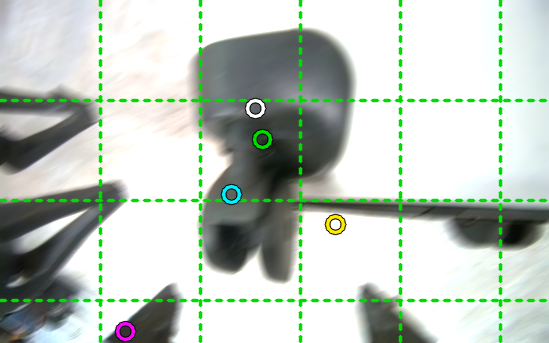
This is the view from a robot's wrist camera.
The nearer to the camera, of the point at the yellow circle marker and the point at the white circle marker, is the point at the white circle marker.
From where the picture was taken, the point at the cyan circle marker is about 3 inches away.
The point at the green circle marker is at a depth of 3 inches.
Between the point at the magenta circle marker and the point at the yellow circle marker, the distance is 10 inches.
